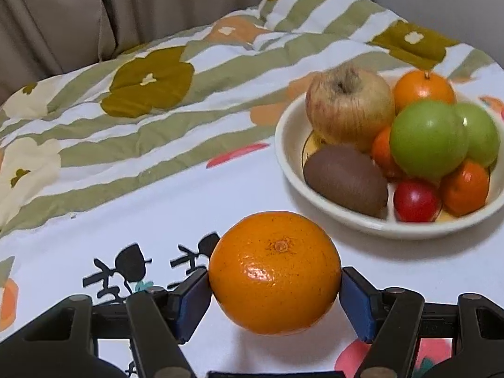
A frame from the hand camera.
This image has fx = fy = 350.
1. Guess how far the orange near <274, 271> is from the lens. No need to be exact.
129 millimeters
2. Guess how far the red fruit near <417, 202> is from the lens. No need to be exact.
218 millimeters
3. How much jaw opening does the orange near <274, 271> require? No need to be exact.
54 millimeters
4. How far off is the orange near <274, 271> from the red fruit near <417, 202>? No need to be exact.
132 millimeters
